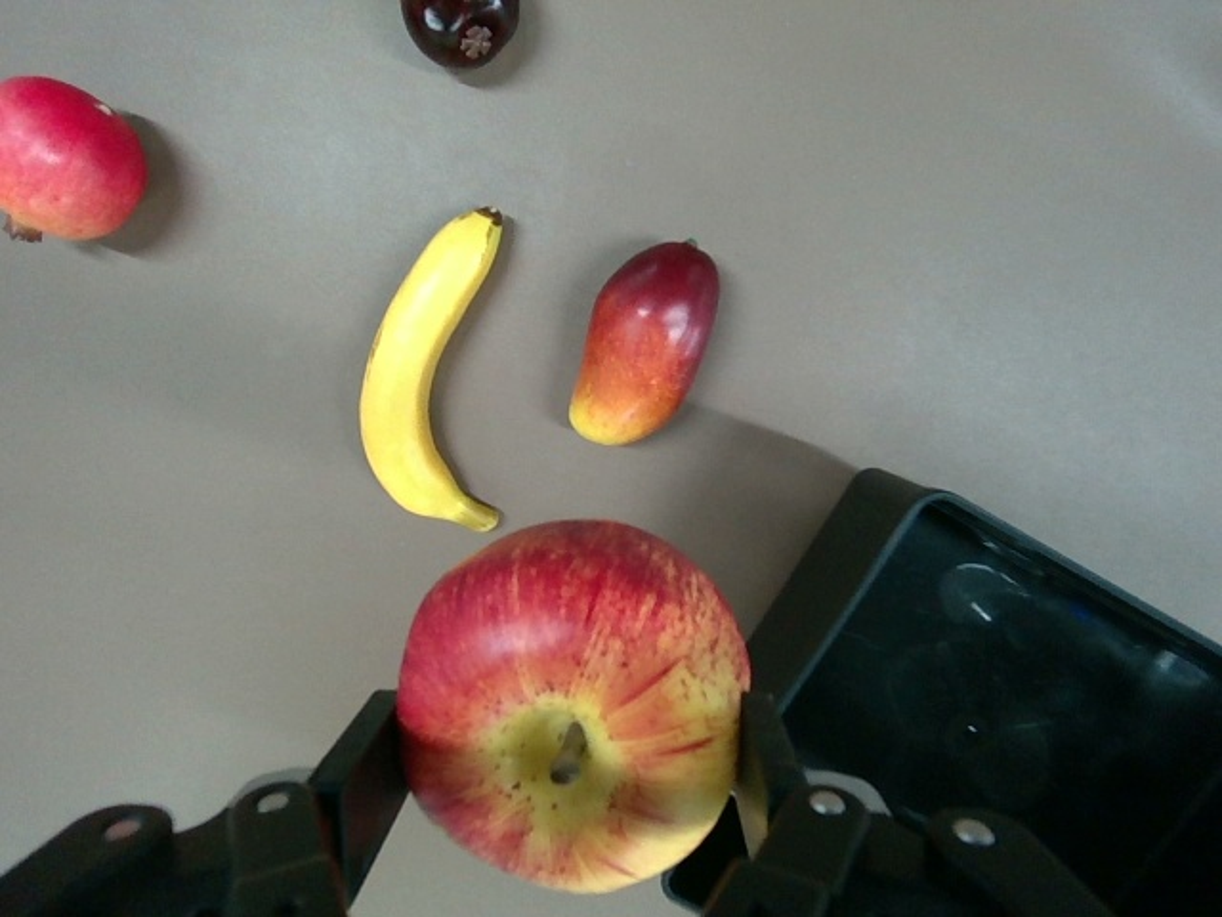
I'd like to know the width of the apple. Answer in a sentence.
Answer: Side to side, the width of the apple is about 6.4 cm.
